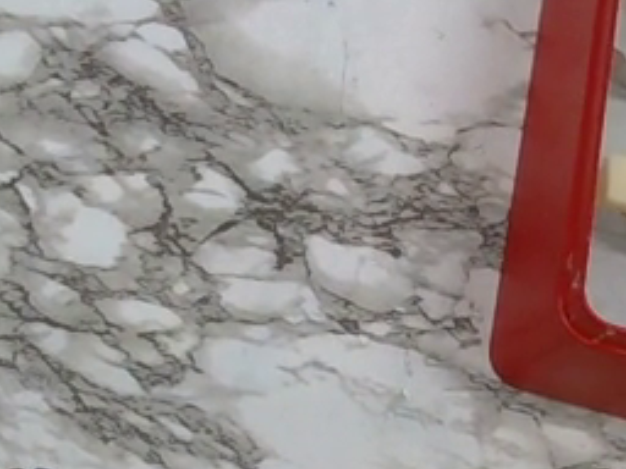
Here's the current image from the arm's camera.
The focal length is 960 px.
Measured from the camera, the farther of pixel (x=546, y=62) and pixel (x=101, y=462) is pixel (x=546, y=62).
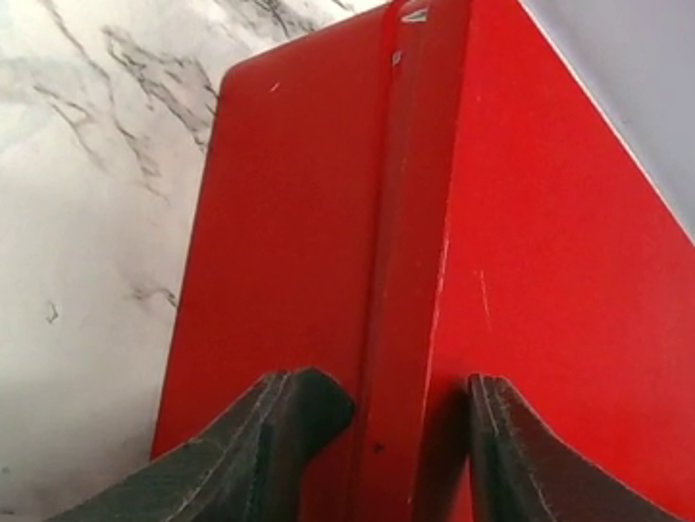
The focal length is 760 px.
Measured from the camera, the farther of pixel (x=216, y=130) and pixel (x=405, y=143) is pixel (x=216, y=130).
